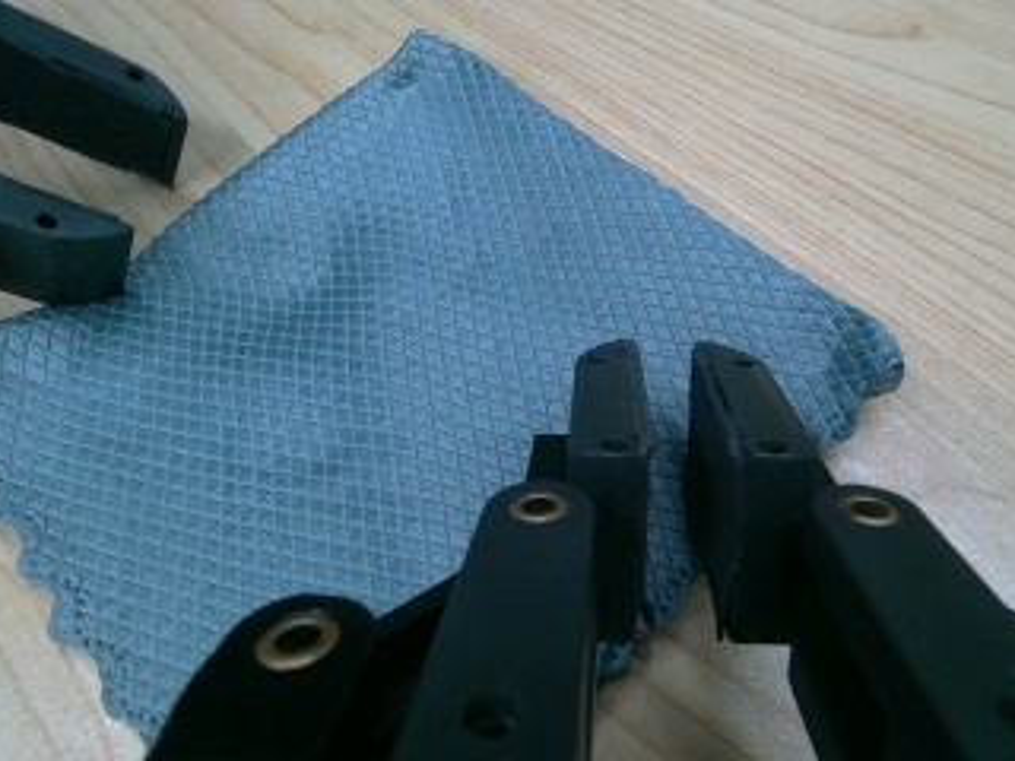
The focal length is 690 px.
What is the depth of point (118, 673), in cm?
10.0
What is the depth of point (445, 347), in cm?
10.9
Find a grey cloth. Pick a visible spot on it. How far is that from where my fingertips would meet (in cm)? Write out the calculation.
Where the fingertips would meet: pixel (662, 420), depth: about 11.2 cm
Grey cloth: pixel (242, 432), depth: about 10.3 cm
Forward = object depth - fingertip depth = 10.3 - 11.2 = -0.9 cm
Right of the fingertips: about -6.4 cm
Down from the fingertips: about 0.1 cm
Total distance = sqrt(forward^2 + right^2 + down^2) = sqrt((-0.9)^2 + (-6.4)^2 + 0.1^2) = 6.5 cm
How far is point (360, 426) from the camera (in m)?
0.102
